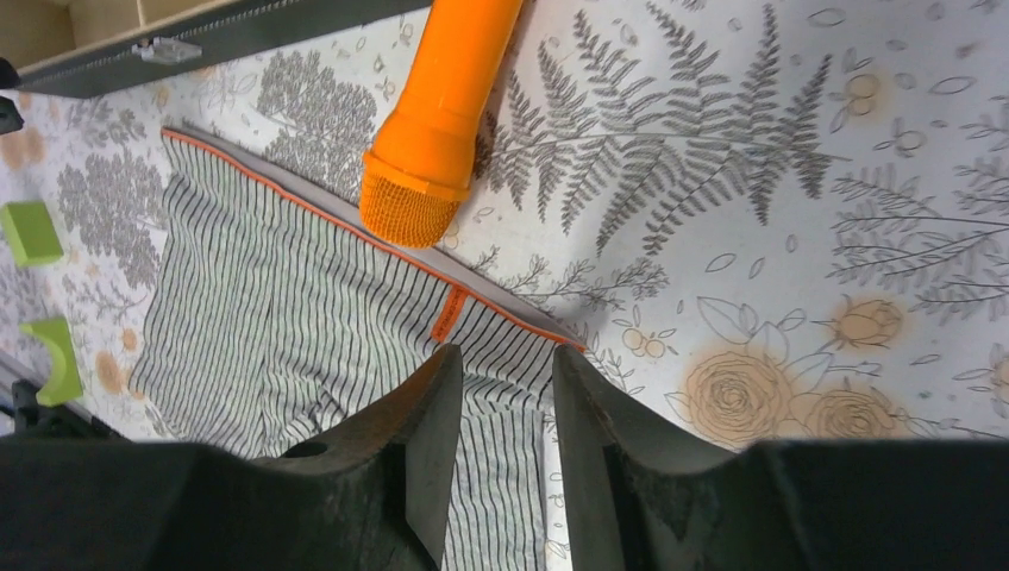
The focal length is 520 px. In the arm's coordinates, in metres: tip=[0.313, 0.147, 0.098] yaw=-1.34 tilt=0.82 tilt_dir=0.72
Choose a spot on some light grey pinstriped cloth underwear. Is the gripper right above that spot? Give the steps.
Light grey pinstriped cloth underwear: pixel (299, 318)
Spot straight below the gripper: (603, 298)
Error right in the image ≈ -0.196 m
Error up in the image ≈ -0.028 m
Image right, in the arm's axes = (cos(yaw), sin(yaw)) = (cos(-1.34), sin(-1.34)) = (0.229, -0.973)
Image up, in the arm's axes = (-sin(yaw), cos(yaw)) = (0.973, 0.229)
Move = error right × image right + error up × image up = -0.196 × (0.229, -0.973) + (-0.028) × (0.973, 0.229) = (-0.072, 0.184) m
Target = tip + move = (0.313, 0.147) + (-0.072, 0.184) = (0.241, 0.331) m
Length of the move = √((-0.072)² + 0.184²) = 0.198 m
Lined up (within 0.02 m)? 0.198 ≥ 0.02, so no
